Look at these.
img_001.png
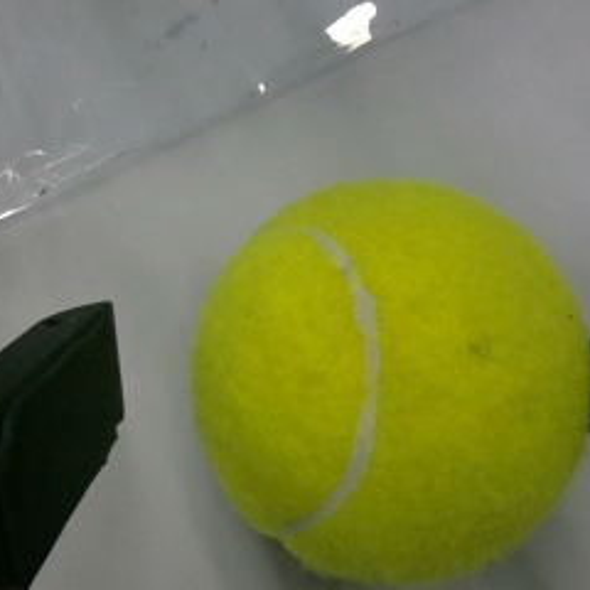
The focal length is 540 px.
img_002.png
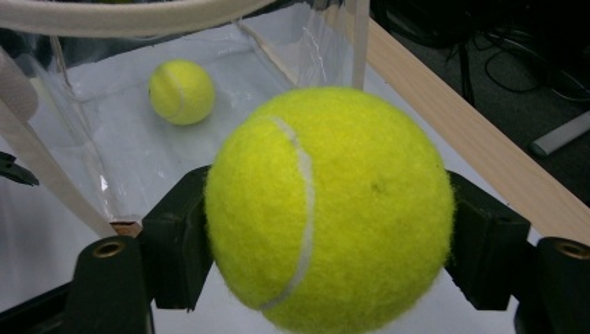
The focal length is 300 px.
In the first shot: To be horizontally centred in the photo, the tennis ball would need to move left.
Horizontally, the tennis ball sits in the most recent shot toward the left.
